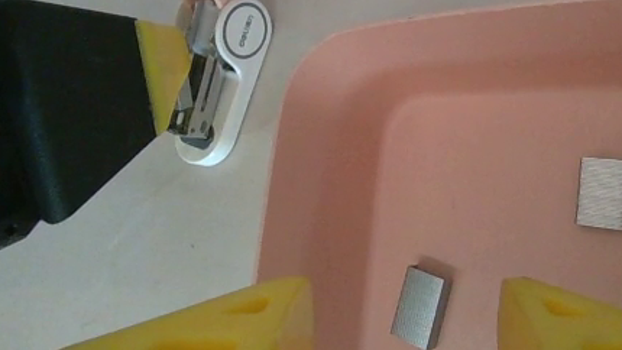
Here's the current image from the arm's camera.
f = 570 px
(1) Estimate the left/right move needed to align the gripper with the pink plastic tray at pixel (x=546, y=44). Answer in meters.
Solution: right: 0.033 meters
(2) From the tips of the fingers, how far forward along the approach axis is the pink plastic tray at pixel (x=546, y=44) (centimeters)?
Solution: 5.9 centimeters
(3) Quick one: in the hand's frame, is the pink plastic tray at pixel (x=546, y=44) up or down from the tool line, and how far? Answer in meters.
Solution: up: 0.024 meters
